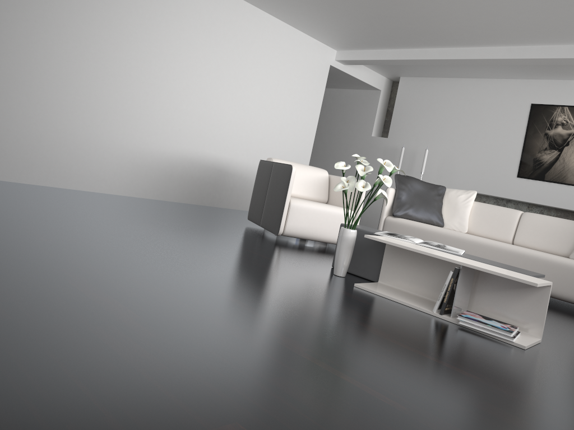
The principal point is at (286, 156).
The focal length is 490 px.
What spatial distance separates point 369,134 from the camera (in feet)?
27.0

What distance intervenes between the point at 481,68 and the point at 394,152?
1.89 metres

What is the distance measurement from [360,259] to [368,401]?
1.96 metres

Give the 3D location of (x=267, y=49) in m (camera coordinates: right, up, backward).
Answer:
(-0.25, 1.35, -6.28)

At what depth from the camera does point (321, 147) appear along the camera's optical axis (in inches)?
349

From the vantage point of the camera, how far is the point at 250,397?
1251mm

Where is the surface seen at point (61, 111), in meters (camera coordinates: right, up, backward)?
(-2.08, 0.41, -4.55)

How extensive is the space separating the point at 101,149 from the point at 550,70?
5318mm

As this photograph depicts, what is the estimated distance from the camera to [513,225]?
472 centimetres

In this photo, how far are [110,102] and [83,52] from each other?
1.76 feet

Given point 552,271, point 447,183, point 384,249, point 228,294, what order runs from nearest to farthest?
point 228,294 < point 384,249 < point 552,271 < point 447,183

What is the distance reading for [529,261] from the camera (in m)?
4.02

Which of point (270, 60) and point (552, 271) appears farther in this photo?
point (270, 60)

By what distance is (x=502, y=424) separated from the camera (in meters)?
1.42

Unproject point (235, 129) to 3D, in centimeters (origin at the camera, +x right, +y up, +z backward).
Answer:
(-64, 32, -606)

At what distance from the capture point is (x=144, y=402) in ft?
3.66

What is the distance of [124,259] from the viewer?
2.41 meters

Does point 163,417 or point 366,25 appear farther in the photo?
point 366,25

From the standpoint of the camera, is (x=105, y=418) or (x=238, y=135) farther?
(x=238, y=135)

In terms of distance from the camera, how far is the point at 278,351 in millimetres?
1609

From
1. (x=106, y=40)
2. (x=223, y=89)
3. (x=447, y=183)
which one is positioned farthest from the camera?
(x=447, y=183)

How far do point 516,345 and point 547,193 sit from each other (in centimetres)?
450

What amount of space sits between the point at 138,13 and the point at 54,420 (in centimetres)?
457
